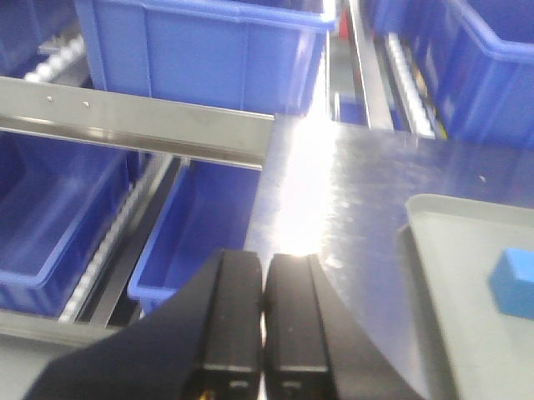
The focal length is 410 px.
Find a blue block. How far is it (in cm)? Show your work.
Location: (512, 277)
Endpoints: (511, 248), (511, 314)
Size in the image = 314 - 248 = 66 px
Real size ~ 4.7 cm
Depth = focal length * real size / size in the image = 410 * 4.7 / 66 = 29.2 cm
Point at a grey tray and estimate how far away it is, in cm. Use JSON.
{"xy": [462, 235], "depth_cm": 37.8}
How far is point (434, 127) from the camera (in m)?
0.634
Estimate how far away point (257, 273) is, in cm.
10.7
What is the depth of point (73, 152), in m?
1.254
